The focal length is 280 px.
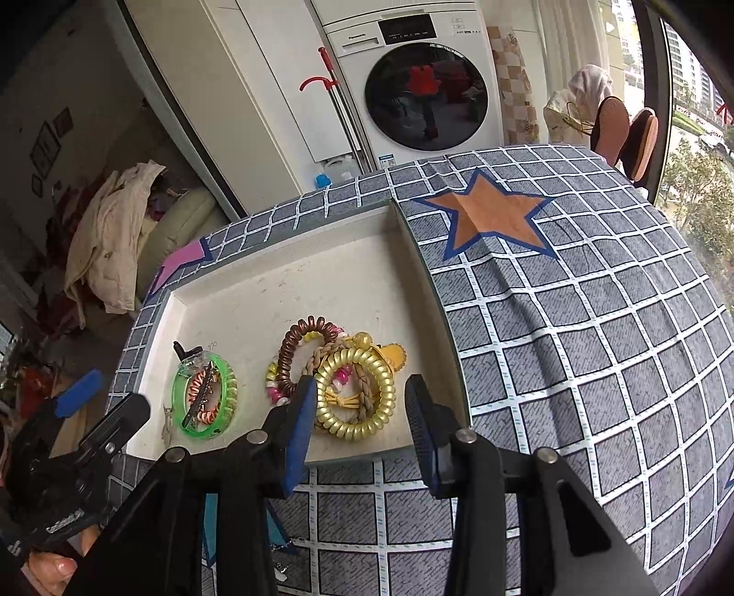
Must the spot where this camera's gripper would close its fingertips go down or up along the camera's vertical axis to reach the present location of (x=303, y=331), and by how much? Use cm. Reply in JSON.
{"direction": "up", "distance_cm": 2.4}

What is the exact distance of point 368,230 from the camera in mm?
269

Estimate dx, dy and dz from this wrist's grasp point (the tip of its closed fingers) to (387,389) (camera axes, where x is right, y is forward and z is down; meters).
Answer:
(0.016, 0.034, 0.009)

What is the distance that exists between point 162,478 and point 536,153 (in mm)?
463

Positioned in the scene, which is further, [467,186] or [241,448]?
[467,186]

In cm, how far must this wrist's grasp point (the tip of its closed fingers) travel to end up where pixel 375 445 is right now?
5.4

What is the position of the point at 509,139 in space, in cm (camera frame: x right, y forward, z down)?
(69.1, 97.4, -79.9)

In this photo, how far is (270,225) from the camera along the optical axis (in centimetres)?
36.4

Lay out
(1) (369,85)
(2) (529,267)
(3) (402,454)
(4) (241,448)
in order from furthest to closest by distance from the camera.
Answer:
(1) (369,85)
(2) (529,267)
(3) (402,454)
(4) (241,448)

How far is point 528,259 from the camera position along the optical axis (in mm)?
202

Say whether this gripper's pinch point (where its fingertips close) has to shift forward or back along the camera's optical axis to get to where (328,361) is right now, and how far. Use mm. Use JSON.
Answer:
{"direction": "forward", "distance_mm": 47}

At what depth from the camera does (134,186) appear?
0.77m

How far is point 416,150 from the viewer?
1.05 metres

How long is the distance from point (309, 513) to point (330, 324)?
130mm

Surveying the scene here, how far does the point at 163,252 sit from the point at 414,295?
0.91 m

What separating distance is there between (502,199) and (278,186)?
902 mm

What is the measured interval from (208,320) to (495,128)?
1272 millimetres

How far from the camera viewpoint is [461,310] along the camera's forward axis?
19.6cm

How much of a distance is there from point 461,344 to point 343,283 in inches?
4.59

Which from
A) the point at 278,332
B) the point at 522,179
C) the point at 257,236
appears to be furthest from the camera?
the point at 257,236

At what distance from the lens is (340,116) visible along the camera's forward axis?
80.1 cm

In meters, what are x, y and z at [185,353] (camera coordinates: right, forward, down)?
(-0.164, 0.228, 0.038)

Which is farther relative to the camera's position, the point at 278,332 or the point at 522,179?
the point at 522,179

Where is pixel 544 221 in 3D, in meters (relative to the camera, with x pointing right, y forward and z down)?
(0.178, 0.219, -0.088)

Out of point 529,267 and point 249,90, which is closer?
point 529,267

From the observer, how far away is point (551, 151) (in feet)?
0.92

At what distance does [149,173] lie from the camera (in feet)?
2.61
